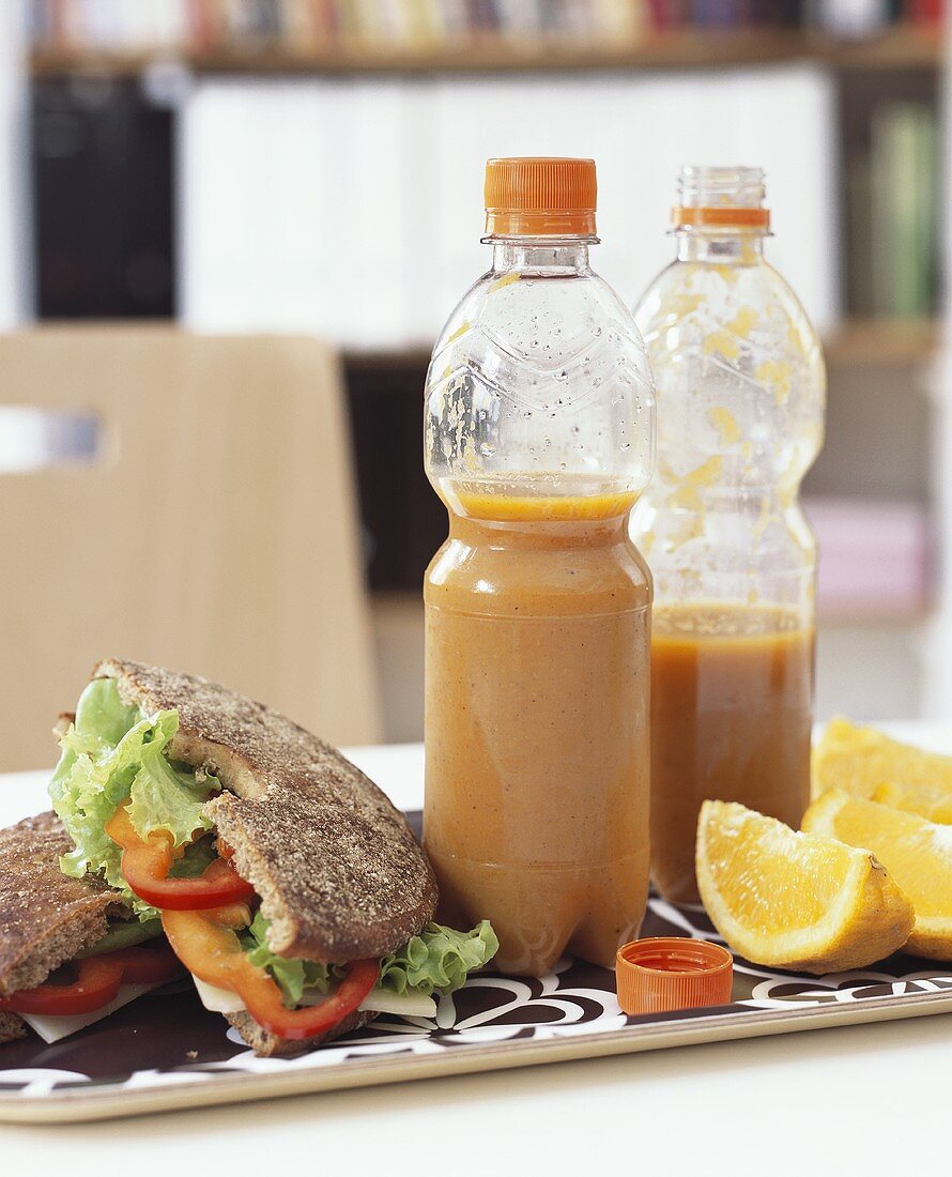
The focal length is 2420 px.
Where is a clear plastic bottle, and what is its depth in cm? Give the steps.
Position in the image: (541, 589)
Endpoints: (541, 159), (541, 972)
Size in pixels = 972 − 159 = 813 px
Real size ≈ 22.2 cm
Distance = focal length × real size ÷ size in pixels = 2420 × 22.2 ÷ 813 = 66.1 cm
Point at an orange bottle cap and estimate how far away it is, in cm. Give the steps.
Position in the image: (672, 975)
Endpoints: (615, 977), (733, 972)
Size in pixels = √((733 − 615)² + (977 − 972)²) = 118 px
Real size ≈ 3.0 cm
Distance = focal length × real size ÷ size in pixels = 2420 × 3.0 ÷ 118 = 61.5 cm
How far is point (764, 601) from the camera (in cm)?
74.0
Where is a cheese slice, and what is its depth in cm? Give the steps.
Position in the image: (368, 1003)
Endpoints: (199, 996), (434, 1005)
Size in pixels = √((434 − 199)² + (1005 − 996)²) = 235 px
Real size ≈ 6.0 cm
Distance = focal length × real size ÷ size in pixels = 2420 × 6.0 ÷ 235 = 61.8 cm
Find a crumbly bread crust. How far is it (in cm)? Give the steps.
Position in the image: (294, 821)
Endpoints: (114, 658), (403, 941)
Size in pixels = √((403 − 114)² + (941 − 658)²) = 404 px
Real size ≈ 10.6 cm
Distance = focal length × real size ÷ size in pixels = 2420 × 10.6 ÷ 404 = 63.5 cm
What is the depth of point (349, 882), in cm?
61.8
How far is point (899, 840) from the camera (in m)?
0.689
